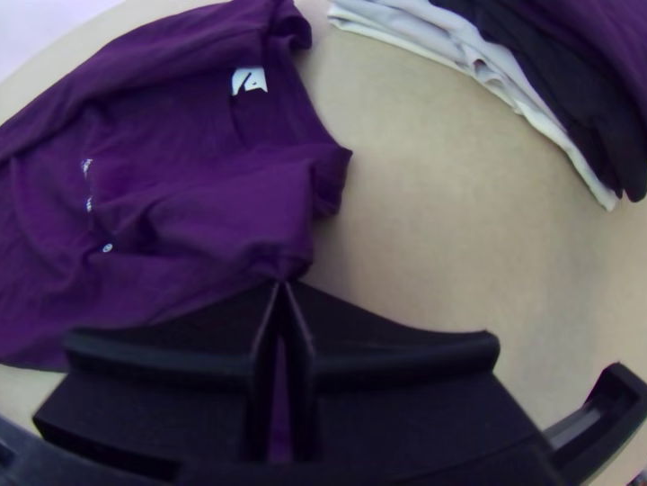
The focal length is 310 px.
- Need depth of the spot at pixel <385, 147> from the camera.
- 8.3 in
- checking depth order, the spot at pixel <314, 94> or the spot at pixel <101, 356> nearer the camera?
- The spot at pixel <101, 356>
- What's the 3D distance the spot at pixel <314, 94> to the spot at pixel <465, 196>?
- 5.5 in
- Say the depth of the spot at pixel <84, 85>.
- 8.0 in
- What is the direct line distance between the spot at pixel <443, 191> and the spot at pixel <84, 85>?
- 13.2 in
